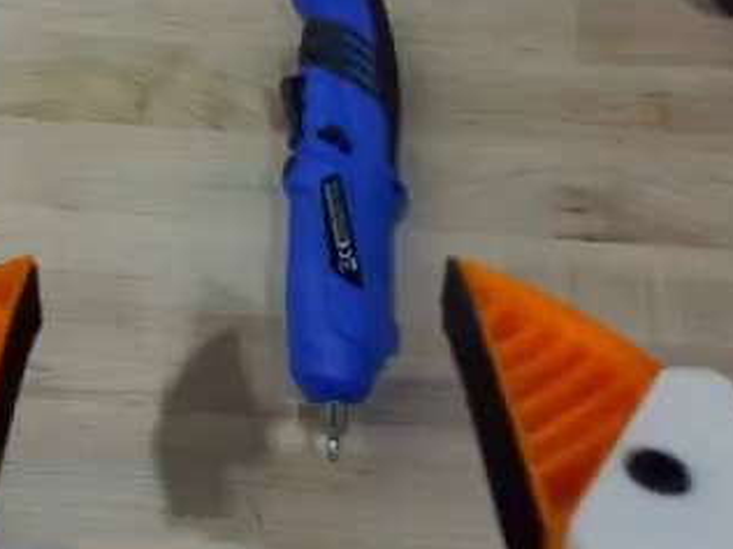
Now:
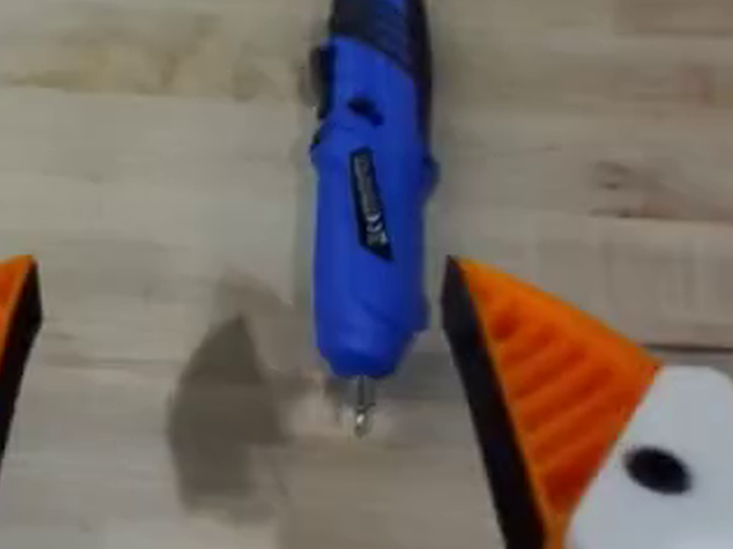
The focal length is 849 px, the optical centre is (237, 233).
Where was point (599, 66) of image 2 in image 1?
[562, 93]
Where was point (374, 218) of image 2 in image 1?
[344, 245]
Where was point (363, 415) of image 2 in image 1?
[335, 441]
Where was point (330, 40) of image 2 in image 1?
[300, 69]
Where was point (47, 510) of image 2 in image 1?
[23, 542]
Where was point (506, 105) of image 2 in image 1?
[473, 132]
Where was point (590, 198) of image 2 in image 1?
[555, 222]
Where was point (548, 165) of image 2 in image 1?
[514, 191]
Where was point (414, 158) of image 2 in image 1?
[383, 185]
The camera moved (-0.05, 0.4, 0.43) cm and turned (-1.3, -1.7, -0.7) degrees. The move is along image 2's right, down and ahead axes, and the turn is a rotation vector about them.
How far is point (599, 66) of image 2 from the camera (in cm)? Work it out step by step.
In image 1: (562, 93)
Lens distortion: small
Without the rotation = (562, 93) rotated by (1.3, 1.7, 0.7) degrees = (594, 76)
Shift in y = 76 − 66 = 10 px
Pixels from centre = 76 − 233 = -157 px
Depth = (focal length × move down − pixels from centre × move ahead) / shift = (849 × 0.4 − (-157) × 0.43) / 10 = (339.6 − (-67.51)) / 10 = 407.11 / 10 = 40.7 cm
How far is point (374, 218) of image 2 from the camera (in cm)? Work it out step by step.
In image 1: (344, 245)
Lens distortion: small
Without the rotation = (344, 245) rotated by (1.3, 1.7, 0.7) degrees = (370, 227)
Shift in y = 227 − 218 = 9 px, too small to triangulate
Depth ≈ 35.7 cm
